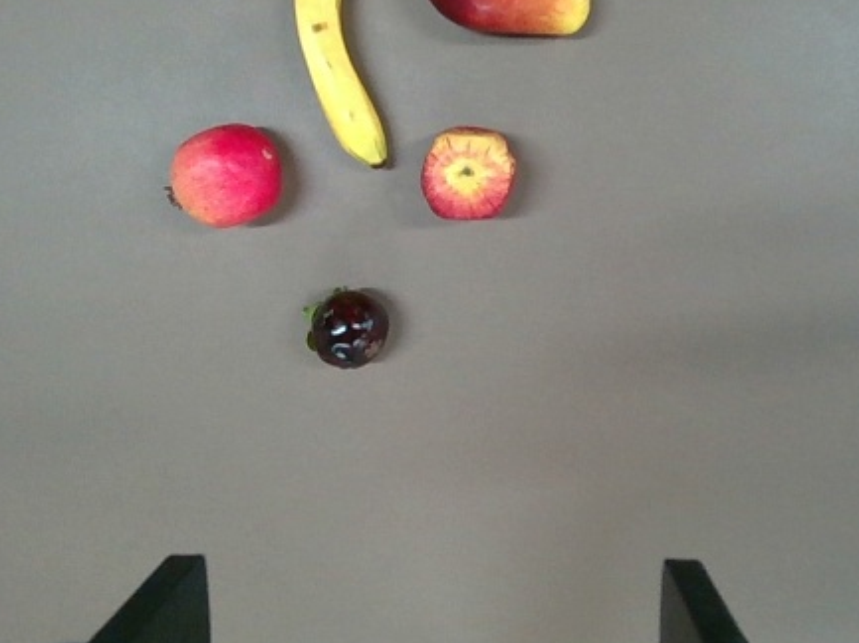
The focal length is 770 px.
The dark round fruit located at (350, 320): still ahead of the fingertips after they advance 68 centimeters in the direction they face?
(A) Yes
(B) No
(B)

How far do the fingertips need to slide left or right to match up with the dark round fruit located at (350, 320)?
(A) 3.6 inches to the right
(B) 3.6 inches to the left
(B)

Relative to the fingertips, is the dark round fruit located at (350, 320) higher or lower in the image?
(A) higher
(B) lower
(A)

